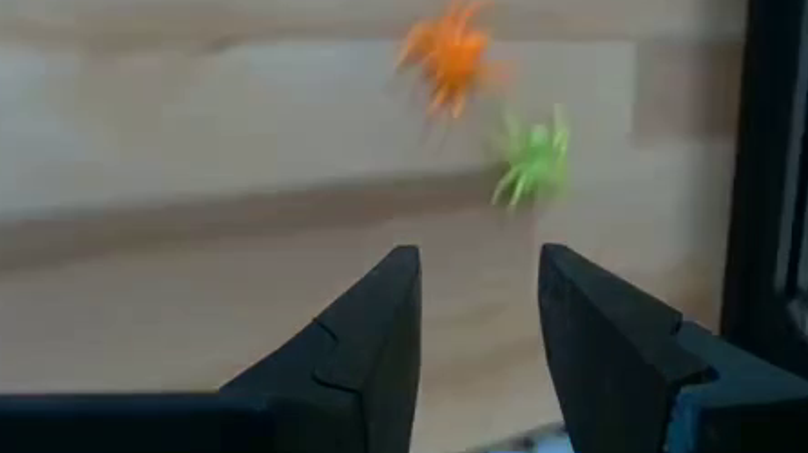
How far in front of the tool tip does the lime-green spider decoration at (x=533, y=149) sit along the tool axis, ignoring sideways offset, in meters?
~0.077 meters
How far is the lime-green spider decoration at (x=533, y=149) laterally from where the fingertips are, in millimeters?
21 millimeters to the right
